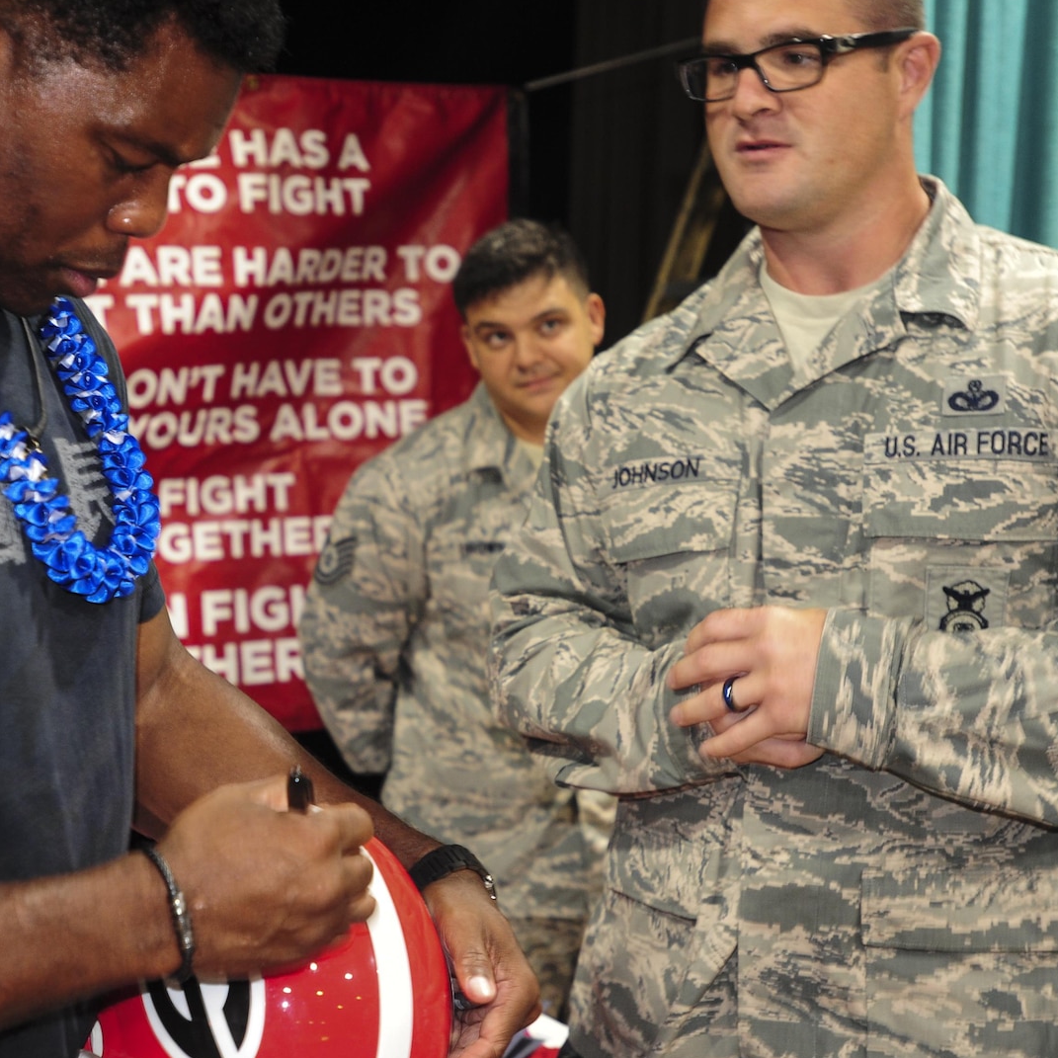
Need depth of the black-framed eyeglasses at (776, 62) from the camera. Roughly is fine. 150 centimeters.
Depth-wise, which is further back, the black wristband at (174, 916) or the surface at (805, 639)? The surface at (805, 639).
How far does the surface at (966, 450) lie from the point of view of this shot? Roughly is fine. 142 centimeters.
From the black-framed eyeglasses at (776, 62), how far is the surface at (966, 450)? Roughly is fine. 33 centimeters.
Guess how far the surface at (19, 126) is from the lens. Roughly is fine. 100 centimeters.
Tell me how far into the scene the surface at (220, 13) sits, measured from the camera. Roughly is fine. 101 centimeters.
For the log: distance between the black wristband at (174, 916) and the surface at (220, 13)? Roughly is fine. 44 centimeters.
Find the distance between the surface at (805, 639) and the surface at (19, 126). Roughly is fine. 65 centimeters.
